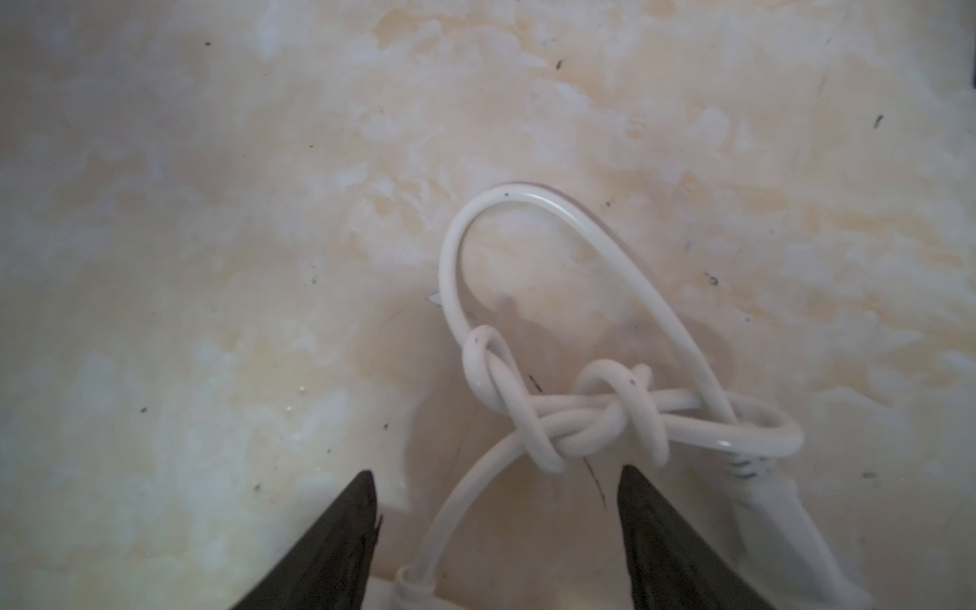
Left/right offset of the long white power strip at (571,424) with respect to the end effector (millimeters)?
right by 22

